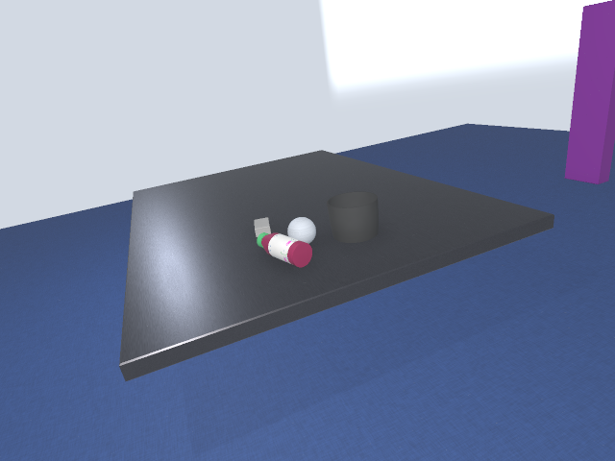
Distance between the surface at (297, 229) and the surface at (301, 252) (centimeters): 7.7 centimetres
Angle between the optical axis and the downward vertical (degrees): 68°
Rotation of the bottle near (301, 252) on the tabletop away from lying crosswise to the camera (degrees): 49°
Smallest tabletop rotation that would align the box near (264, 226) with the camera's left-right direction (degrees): 82°
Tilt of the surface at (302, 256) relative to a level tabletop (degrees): 90°
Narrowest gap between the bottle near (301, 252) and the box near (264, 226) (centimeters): 6.8 centimetres
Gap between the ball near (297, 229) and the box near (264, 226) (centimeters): 7.6 centimetres
